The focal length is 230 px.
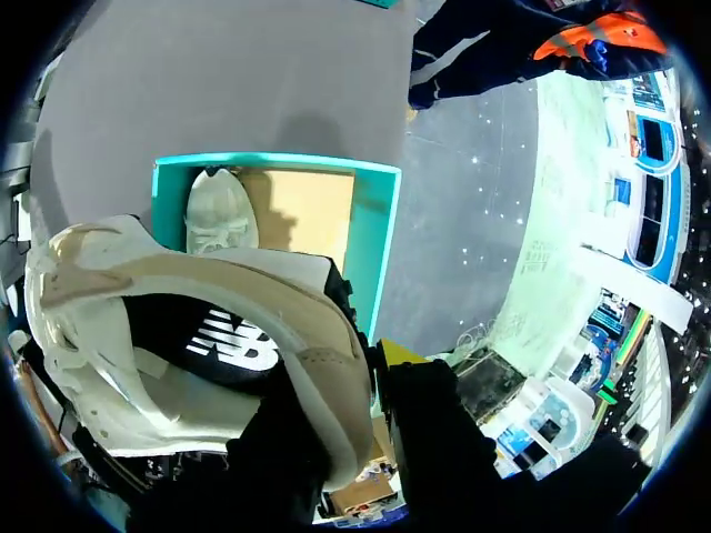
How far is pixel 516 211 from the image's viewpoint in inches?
68.88

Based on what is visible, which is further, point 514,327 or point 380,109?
point 514,327

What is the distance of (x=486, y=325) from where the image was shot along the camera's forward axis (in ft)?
6.904

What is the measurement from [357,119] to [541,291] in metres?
3.259

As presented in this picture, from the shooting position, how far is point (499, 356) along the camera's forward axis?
6.714 ft

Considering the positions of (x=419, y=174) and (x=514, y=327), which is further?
(x=514, y=327)

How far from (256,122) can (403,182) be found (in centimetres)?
108.0

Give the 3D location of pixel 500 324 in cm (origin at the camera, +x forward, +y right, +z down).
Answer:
(221.3, 155.4, 77.1)

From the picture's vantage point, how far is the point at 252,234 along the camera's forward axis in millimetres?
348

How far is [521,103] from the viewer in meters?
1.429

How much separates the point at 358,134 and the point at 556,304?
4.270 meters

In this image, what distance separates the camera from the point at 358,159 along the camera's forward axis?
392 mm

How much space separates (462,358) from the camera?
2.141 meters

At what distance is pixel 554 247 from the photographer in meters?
2.261

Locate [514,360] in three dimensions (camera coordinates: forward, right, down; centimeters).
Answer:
(284.5, 241.3, 164.2)

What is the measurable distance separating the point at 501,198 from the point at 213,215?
1.938 m

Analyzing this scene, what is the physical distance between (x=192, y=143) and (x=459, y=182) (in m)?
1.507

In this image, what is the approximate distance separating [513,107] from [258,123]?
2129 mm

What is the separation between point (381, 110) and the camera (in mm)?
373

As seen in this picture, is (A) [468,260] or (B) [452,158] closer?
(B) [452,158]

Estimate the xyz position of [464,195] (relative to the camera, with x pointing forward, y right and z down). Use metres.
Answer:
(1.474, 0.715, -0.410)

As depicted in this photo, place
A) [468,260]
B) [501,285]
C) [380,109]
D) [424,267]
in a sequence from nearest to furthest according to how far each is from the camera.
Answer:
[380,109] → [424,267] → [468,260] → [501,285]

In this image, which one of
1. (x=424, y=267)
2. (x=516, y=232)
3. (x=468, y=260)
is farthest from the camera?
(x=516, y=232)
